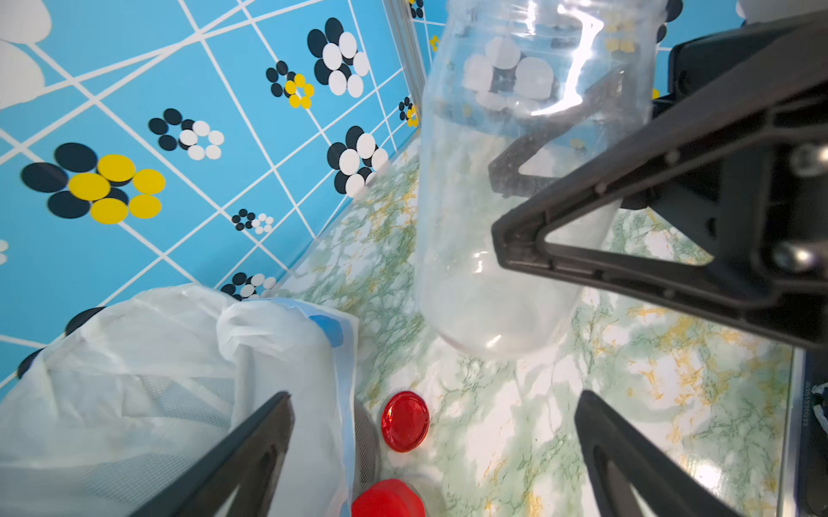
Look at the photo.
Operator: Does the red lid at <403, 422> measure wider than 4 in across?
Robot: no
